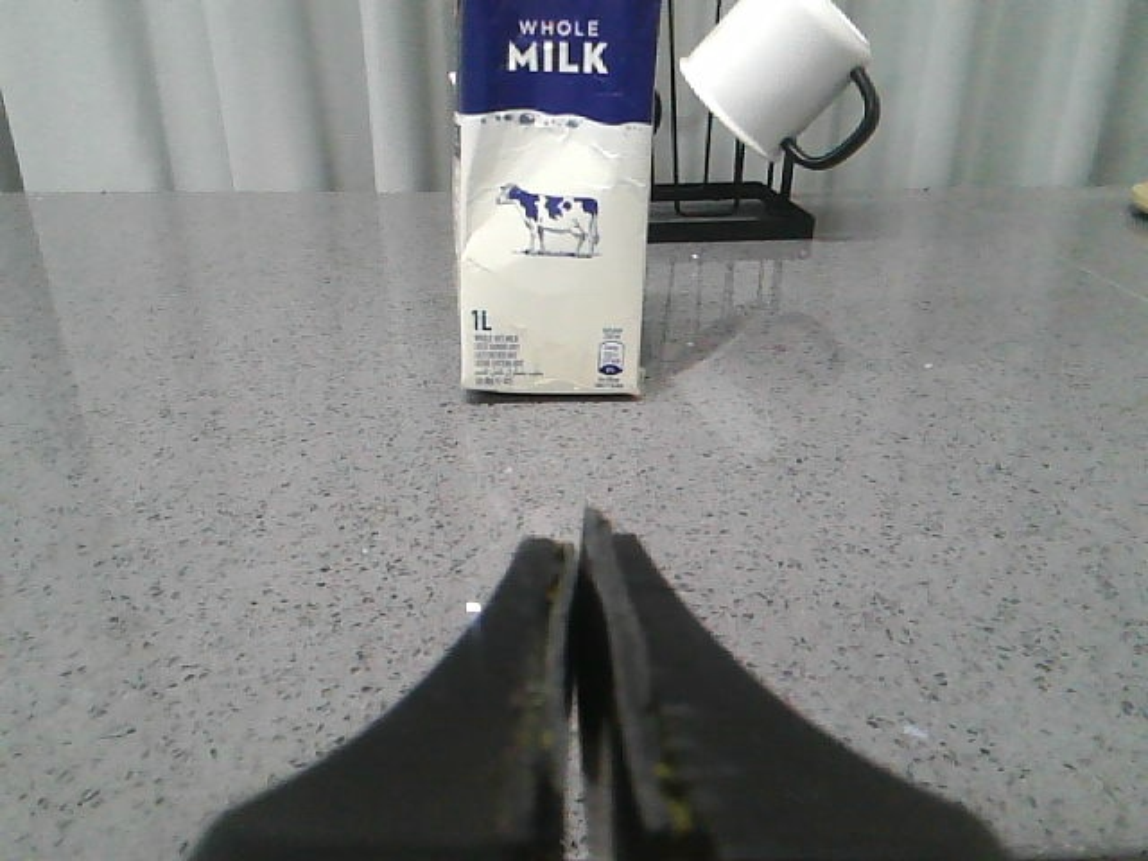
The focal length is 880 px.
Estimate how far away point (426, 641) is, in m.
0.232
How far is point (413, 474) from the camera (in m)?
0.310
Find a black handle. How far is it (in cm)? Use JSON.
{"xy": [818, 162], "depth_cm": 56.0}
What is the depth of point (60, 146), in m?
0.725
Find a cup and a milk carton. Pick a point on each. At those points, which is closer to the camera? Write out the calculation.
Cup: at (772, 67), depth ≈ 52.7 cm
Milk carton: at (556, 72), depth ≈ 31.4 cm
Depths: 31.4 < 52.7
Closer: milk carton
